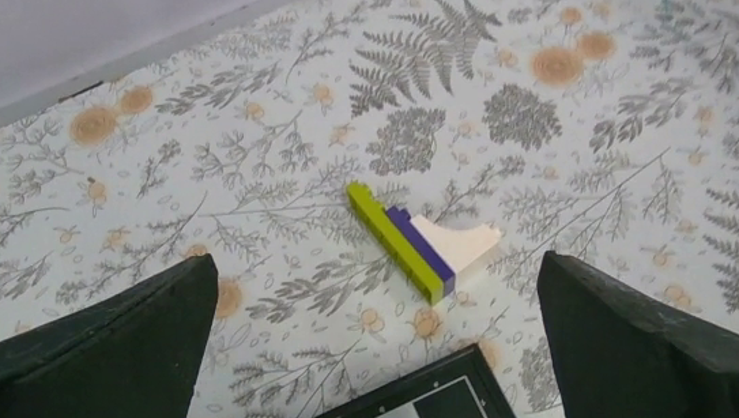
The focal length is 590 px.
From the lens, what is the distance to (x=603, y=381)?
10.6 cm

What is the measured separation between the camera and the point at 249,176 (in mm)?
455

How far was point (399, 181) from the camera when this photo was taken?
0.439m

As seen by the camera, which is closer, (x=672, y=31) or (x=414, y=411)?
(x=414, y=411)

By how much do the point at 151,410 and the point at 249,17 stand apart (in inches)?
18.90

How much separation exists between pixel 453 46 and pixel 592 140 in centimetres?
14.1

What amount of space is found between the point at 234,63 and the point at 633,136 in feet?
1.092

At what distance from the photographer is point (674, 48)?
1.539 ft

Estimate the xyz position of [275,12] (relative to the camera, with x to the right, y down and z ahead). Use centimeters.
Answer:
(-8.5, -17.9, 52.9)

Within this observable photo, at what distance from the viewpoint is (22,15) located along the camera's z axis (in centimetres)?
46.5

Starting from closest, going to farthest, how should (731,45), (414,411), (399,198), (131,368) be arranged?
(131,368) → (414,411) → (399,198) → (731,45)

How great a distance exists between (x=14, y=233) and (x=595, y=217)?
0.435m

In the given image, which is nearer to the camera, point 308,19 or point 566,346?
point 566,346

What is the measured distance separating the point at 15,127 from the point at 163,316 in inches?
18.56

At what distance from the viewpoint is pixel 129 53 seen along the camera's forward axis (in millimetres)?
530

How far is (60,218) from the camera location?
456mm

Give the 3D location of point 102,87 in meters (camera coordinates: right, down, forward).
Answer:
(-0.232, -0.106, 0.510)

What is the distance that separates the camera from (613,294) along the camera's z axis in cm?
10.9

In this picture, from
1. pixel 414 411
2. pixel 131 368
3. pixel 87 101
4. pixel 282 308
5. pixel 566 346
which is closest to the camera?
pixel 131 368

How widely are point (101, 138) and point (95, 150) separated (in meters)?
0.012

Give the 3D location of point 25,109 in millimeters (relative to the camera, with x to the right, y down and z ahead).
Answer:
(-302, -87, 514)

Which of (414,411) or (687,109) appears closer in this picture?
(414,411)

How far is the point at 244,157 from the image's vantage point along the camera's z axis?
1.520 ft
